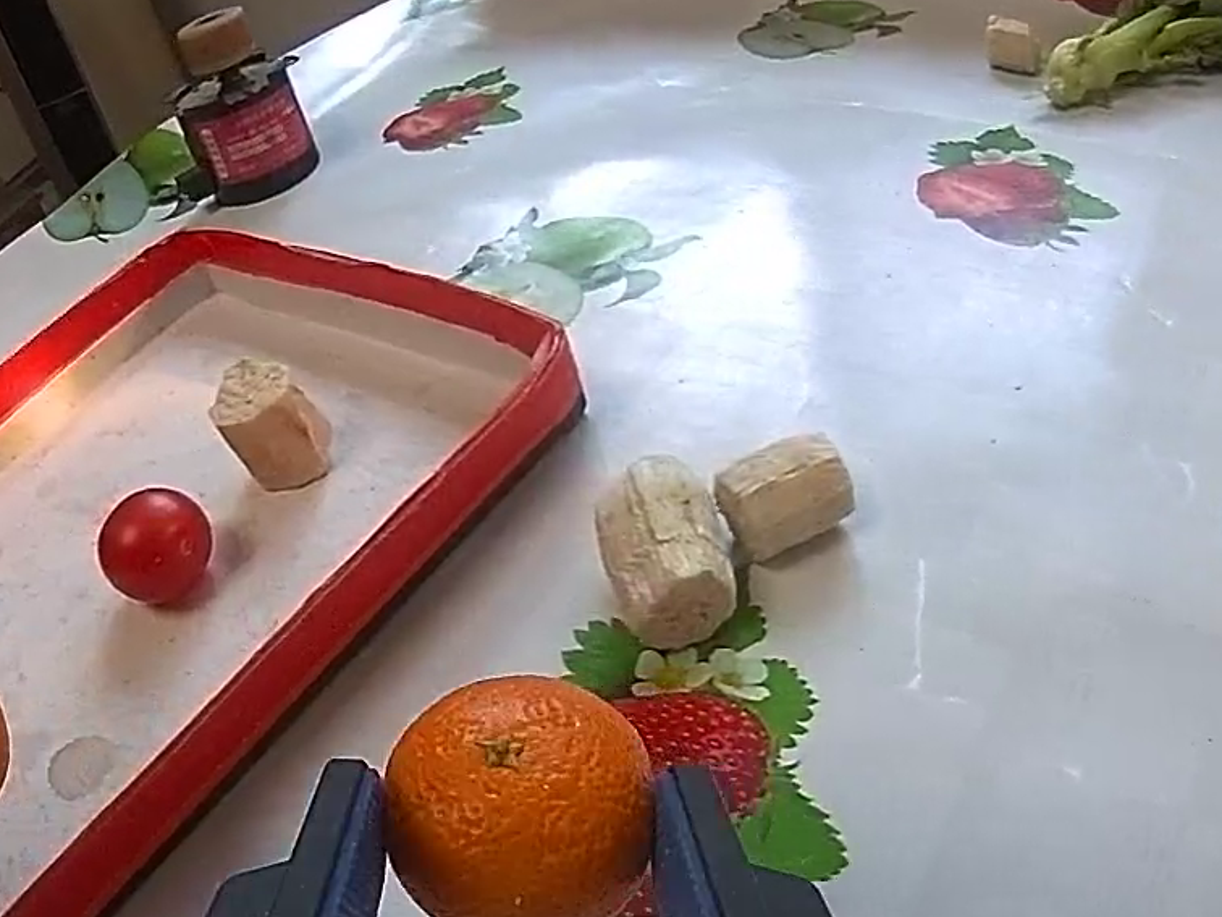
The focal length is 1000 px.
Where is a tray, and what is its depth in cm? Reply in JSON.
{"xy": [445, 387], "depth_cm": 30.3}
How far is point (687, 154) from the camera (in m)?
0.378
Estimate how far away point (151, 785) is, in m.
0.196
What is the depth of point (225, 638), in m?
0.255
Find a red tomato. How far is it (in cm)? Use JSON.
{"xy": [157, 539], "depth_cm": 25.3}
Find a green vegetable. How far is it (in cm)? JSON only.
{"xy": [1180, 21], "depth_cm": 33.7}
